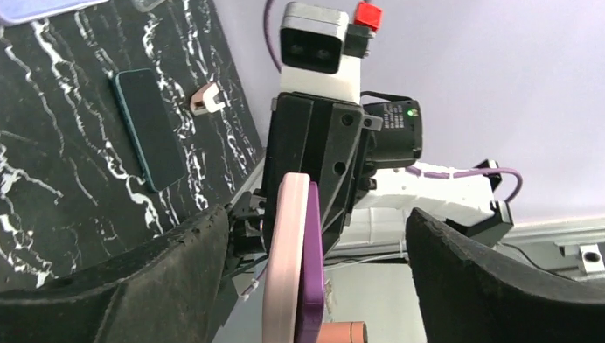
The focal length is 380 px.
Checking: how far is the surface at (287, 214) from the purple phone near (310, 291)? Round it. Approximately 3 centimeters.
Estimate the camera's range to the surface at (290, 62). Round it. 26 centimeters, roughly.
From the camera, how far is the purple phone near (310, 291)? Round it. It's about 13 centimeters away.
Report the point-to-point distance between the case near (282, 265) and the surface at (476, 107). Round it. About 70 centimeters, straight-line.
